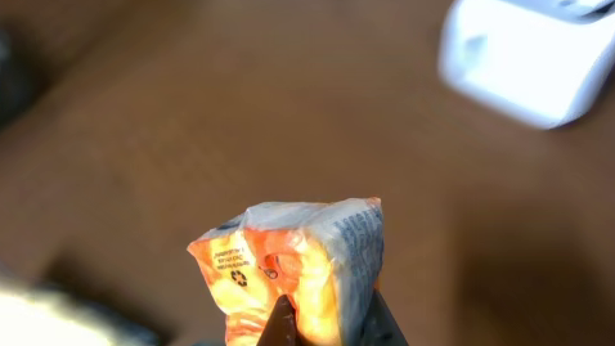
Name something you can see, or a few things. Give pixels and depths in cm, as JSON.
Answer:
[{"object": "scanner", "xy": [566, 25], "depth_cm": 21.9}, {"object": "packet", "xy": [297, 256], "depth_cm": 7.8}]

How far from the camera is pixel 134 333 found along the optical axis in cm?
24.8

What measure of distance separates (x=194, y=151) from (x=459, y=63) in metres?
0.203

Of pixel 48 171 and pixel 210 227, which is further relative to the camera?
pixel 48 171

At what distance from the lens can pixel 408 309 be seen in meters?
0.223

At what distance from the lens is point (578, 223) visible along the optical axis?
0.737ft

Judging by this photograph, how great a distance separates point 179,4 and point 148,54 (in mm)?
77

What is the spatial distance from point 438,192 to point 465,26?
104mm

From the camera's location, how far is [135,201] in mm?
311

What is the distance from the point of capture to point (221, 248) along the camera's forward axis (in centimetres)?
10.2

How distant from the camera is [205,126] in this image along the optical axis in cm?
33.7

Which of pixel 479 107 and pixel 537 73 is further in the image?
pixel 479 107

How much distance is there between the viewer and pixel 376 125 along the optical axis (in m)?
0.296

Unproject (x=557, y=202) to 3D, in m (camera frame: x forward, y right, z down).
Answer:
(0.234, 0.144, 0.017)

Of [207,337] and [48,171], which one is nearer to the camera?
[207,337]

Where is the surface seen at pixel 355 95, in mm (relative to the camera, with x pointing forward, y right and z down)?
(316, 37, -58)

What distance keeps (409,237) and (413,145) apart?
0.066 metres

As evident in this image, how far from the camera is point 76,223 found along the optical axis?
0.313 metres
